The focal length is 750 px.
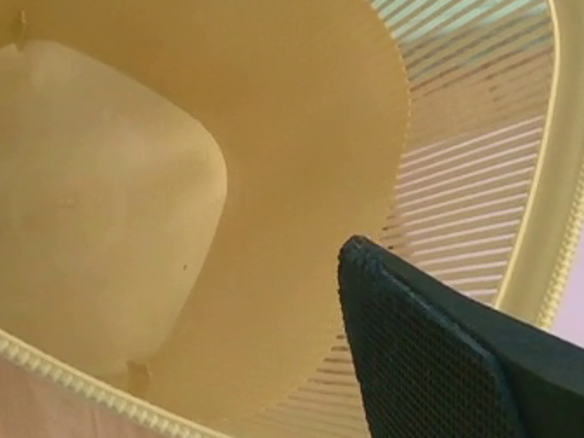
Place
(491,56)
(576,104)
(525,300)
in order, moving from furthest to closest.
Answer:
(491,56) > (576,104) > (525,300)

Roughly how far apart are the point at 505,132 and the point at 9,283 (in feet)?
1.000

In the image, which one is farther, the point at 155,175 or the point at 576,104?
the point at 155,175

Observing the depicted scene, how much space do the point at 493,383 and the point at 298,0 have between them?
0.318 metres

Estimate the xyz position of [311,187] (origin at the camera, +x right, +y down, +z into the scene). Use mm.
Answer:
(9, -18, 436)

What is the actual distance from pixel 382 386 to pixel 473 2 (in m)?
0.235

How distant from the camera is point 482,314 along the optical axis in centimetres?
11.1

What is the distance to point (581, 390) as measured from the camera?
0.269 ft

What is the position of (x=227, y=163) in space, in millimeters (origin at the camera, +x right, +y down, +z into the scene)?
(-47, -40, 529)

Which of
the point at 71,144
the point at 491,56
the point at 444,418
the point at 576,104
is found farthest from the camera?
the point at 71,144

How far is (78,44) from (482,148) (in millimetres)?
293

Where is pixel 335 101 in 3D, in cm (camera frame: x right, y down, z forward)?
(2.2, -6.4, 41.0)

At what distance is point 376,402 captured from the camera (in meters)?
0.133

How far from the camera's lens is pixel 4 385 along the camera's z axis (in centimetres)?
44.1

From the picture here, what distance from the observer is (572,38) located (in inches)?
11.59

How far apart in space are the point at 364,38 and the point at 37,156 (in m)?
0.231

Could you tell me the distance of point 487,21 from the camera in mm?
323

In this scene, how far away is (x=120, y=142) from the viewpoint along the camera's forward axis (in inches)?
19.77

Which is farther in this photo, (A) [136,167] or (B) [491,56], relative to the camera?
(A) [136,167]

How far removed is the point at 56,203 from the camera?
474 mm

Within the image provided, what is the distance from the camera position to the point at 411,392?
0.118 metres

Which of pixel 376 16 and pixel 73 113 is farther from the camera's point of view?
pixel 73 113

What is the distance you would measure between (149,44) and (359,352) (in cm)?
36.6
